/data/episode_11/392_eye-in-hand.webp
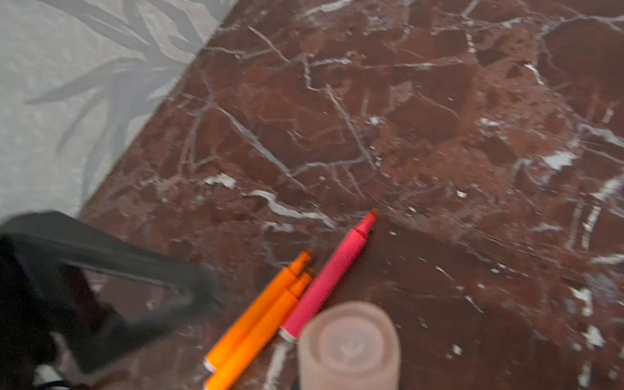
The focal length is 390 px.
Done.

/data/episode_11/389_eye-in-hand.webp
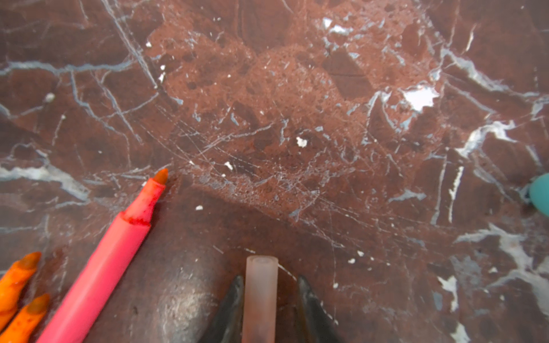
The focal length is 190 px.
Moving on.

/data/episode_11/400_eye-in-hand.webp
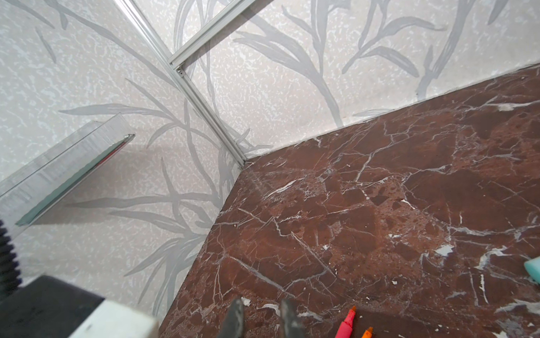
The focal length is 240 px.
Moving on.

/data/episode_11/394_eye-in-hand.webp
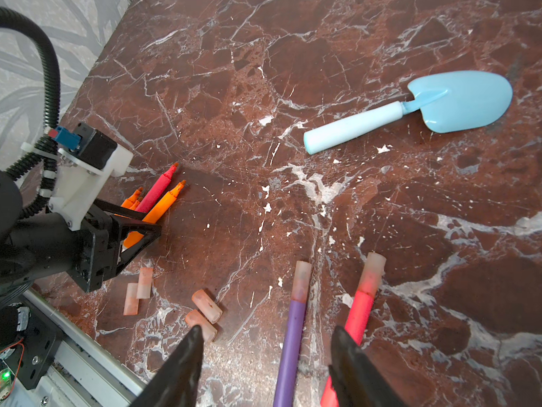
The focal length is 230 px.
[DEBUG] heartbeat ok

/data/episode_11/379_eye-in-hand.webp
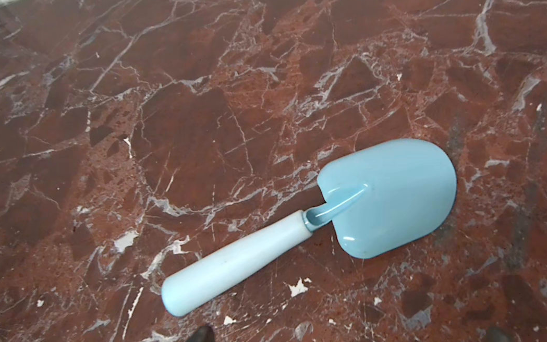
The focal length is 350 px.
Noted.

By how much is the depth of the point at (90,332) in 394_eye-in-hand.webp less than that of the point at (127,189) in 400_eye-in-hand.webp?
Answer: 28.8 centimetres
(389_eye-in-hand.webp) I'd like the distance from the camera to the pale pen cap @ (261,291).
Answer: roughly 9.2 centimetres
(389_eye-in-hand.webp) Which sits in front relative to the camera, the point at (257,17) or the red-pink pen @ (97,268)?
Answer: the red-pink pen @ (97,268)
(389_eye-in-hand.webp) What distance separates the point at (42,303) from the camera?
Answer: roughly 8.1 centimetres
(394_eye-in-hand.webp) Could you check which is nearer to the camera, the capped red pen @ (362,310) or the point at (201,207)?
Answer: the capped red pen @ (362,310)
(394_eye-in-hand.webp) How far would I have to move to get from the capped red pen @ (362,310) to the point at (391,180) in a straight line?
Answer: roughly 12.5 centimetres
